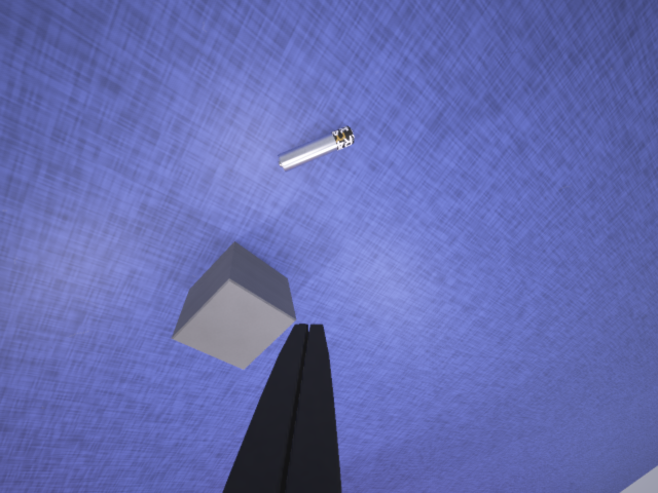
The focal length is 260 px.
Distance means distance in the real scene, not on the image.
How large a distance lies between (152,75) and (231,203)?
0.069 metres

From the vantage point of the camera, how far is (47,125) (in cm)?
12.2

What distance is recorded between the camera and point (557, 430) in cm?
47.1

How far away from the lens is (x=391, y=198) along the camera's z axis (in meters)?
0.184

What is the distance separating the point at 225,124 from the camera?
0.140 metres

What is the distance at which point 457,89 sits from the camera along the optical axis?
0.533 feet

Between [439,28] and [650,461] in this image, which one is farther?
[650,461]

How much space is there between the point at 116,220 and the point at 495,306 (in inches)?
12.62

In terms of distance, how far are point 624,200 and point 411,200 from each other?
22.6 centimetres

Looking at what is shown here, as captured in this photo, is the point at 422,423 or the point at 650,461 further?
the point at 650,461

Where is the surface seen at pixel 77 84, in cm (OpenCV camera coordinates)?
(-11.3, -7.3, 11.9)

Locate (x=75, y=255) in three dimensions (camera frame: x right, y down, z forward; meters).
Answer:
(-0.143, 0.005, 0.149)

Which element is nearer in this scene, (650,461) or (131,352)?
(131,352)

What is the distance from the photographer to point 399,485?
40.0 cm

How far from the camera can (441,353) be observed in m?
0.279

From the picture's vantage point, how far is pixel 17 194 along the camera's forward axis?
0.427 feet

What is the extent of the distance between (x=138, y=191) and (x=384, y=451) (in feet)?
1.302
